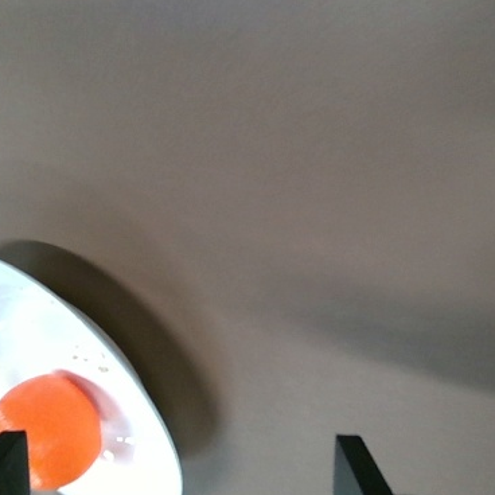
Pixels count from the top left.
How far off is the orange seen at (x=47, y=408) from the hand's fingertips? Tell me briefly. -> 19.4 centimetres from the fingertips.
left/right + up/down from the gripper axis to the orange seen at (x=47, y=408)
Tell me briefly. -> You'd move 9.6 centimetres to the left and 5.5 centimetres down.
